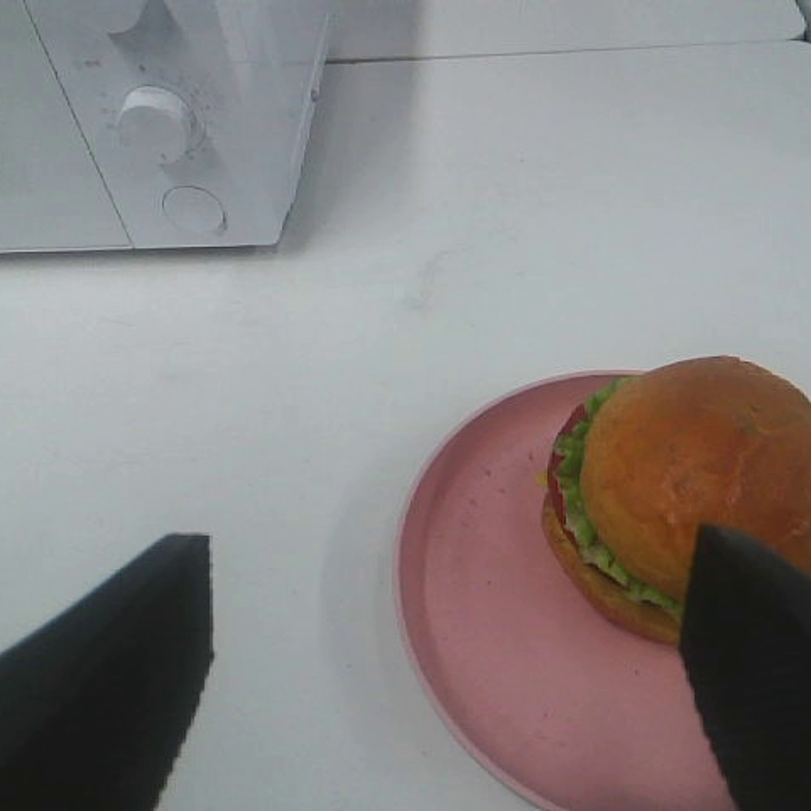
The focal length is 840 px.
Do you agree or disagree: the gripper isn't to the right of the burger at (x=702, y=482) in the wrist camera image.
Agree.
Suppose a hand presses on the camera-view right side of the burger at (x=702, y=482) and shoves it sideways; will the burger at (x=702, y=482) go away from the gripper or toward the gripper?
Toward the gripper.
